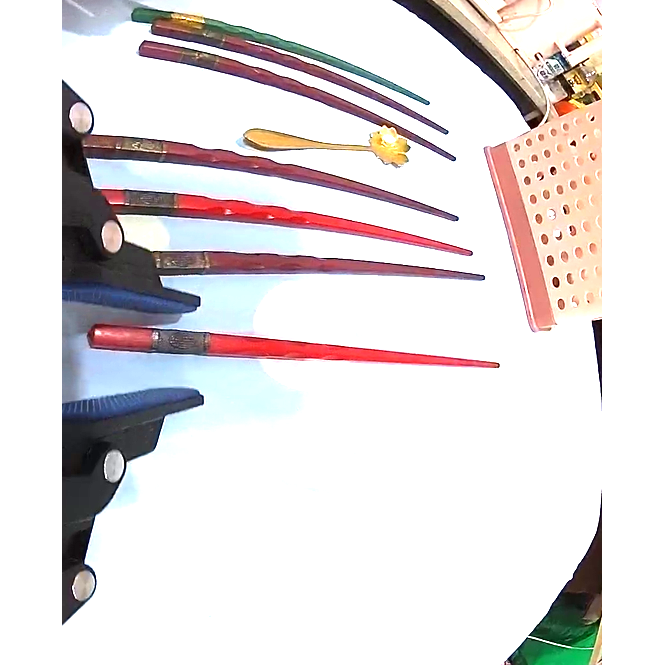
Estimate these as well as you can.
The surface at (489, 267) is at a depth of 0.279 m.
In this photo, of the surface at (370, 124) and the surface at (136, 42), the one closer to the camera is the surface at (136, 42).
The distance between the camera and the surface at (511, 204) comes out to 0.325 m.
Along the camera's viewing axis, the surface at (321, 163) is 0.189 m out.
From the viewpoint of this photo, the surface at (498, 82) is 0.538 m away.
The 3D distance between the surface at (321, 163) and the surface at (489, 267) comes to 0.156 m.
